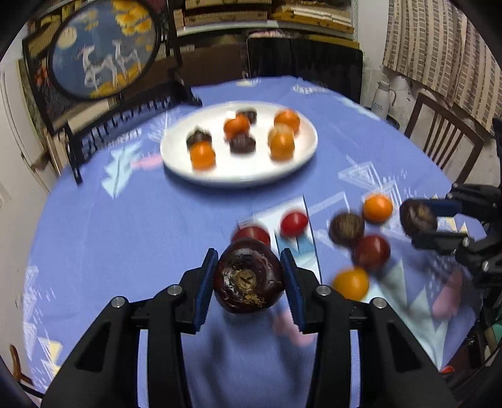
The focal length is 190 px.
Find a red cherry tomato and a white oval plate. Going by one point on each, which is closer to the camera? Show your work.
Red cherry tomato: at (295, 221), depth ~ 19.0 cm
White oval plate: at (234, 170), depth ~ 27.0 cm
Comparison: 19.0 < 27.0
Closer to the camera: red cherry tomato
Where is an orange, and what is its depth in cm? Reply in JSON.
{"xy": [351, 284], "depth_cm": 13.6}
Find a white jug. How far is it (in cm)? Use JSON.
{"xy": [380, 105], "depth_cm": 102.1}
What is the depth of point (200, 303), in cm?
7.4
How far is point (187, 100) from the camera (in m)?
0.486
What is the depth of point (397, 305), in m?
0.134
